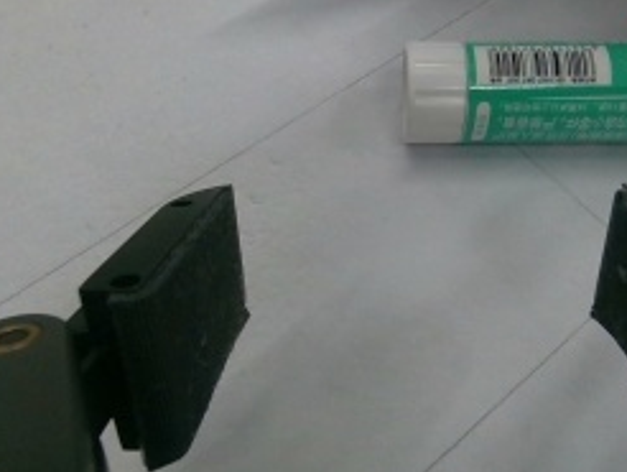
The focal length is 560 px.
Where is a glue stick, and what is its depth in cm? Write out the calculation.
Pixel: (495, 93)
Edge pixels: (602, 44), (602, 141)
Size in the image = 141 − 44 = 97 px
Real size ≈ 2.3 cm
Distance from the camera = focal length × real size / size in the image = 560 × 2.3 / 97 = 13.3 cm
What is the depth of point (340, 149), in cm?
15.1
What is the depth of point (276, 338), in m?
0.129
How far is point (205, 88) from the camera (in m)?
0.159
